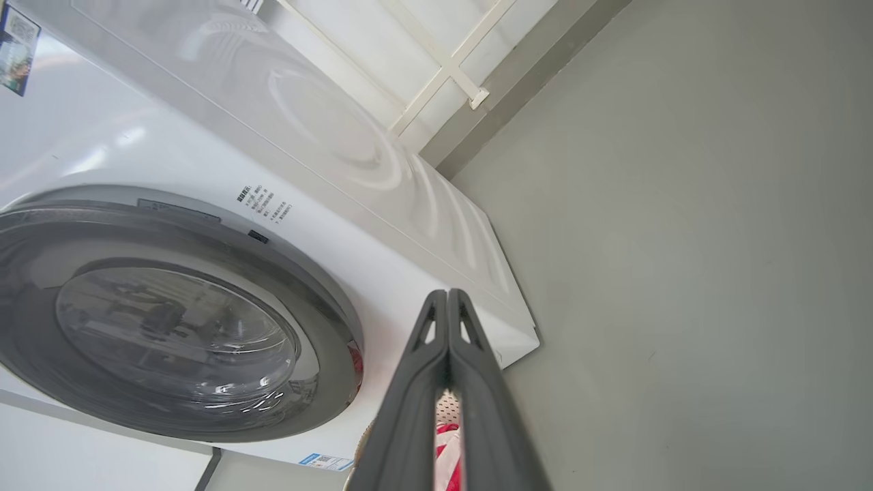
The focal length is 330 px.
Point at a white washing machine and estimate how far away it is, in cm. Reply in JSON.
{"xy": [234, 239], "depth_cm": 33.7}
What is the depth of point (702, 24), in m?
0.664
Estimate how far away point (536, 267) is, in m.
0.681
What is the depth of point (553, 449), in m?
0.476
